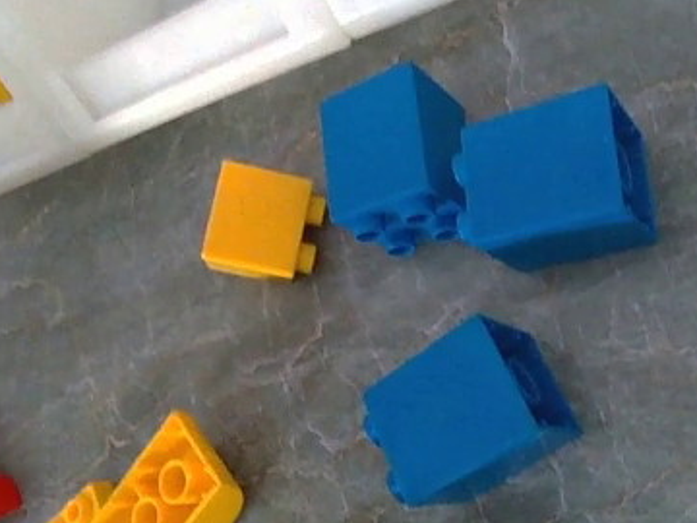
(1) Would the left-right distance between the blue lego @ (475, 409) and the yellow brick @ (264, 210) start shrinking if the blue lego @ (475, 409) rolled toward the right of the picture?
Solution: no
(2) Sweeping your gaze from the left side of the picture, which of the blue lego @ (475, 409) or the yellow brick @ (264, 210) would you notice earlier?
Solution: the yellow brick
